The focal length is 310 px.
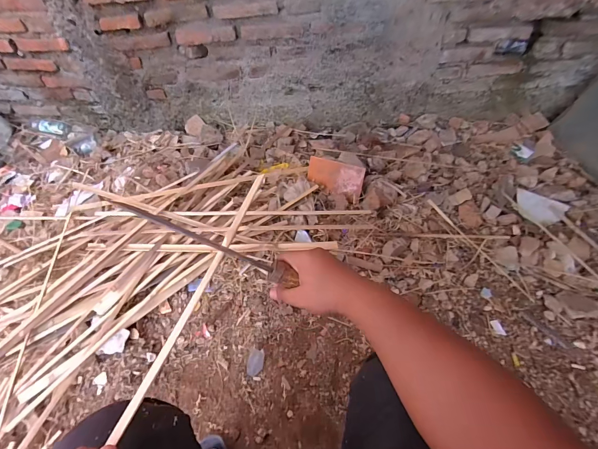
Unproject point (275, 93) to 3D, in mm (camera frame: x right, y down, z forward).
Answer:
(-95, -536, 1293)

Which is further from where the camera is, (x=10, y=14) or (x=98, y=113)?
(x=98, y=113)

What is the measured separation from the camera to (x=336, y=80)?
1261mm

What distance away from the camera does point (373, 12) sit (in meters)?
1.086

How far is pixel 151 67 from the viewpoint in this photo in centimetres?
121.6

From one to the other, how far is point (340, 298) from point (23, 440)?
847 millimetres

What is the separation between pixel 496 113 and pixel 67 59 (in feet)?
5.757

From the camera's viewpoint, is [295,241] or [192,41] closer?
[295,241]

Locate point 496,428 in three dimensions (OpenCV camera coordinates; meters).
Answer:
(0.163, 0.169, 0.261)

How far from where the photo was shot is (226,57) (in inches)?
47.62

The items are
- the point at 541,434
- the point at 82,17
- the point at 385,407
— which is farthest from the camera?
the point at 82,17

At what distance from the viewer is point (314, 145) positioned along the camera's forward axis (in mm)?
1315

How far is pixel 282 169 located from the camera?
1.186 metres

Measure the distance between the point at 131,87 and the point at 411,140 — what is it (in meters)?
1.158

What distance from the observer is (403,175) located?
1202 millimetres

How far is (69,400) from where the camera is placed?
2.487ft

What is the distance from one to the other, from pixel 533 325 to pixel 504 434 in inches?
29.93

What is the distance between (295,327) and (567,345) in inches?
27.82

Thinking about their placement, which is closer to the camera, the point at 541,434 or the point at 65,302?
the point at 541,434

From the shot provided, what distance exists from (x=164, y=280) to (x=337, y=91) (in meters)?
0.977

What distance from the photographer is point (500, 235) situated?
1.017 metres

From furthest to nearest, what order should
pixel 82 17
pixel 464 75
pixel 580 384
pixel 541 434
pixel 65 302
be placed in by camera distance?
1. pixel 464 75
2. pixel 82 17
3. pixel 65 302
4. pixel 580 384
5. pixel 541 434

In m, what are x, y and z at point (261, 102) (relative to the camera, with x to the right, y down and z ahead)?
(-0.157, -0.507, 1.311)
